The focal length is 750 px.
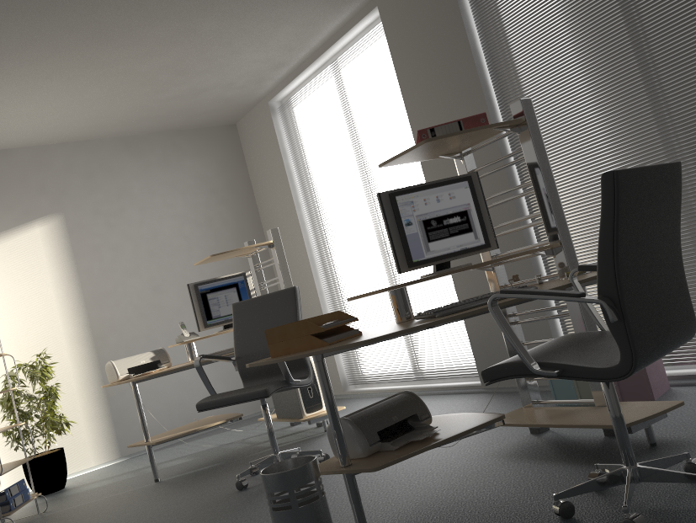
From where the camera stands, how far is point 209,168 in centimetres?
765

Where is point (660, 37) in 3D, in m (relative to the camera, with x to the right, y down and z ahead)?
(1.57, -1.13, 3.78)

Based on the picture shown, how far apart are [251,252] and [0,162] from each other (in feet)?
8.32

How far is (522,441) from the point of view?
3672 mm

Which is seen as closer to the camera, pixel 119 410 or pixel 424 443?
pixel 424 443

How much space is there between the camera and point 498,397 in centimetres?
503

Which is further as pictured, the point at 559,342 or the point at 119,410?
the point at 119,410

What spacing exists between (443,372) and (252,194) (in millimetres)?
3102

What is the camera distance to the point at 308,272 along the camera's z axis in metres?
7.19

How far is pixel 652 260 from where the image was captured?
233 centimetres

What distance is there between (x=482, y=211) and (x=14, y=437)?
4.25 meters

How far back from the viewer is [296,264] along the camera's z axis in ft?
24.2

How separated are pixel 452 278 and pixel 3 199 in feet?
13.4

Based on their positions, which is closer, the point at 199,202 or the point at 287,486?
the point at 287,486

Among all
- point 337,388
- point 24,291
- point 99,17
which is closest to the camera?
point 99,17

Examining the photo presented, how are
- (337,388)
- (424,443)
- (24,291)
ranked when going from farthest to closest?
(337,388), (24,291), (424,443)

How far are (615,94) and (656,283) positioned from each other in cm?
204

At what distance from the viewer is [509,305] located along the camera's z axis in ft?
9.67

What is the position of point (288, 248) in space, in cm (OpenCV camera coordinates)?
(-60, -13, 745)

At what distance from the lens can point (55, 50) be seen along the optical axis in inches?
194

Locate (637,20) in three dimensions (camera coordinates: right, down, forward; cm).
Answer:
(149, -124, 386)

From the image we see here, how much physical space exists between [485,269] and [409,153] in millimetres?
736

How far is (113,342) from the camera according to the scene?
6864mm
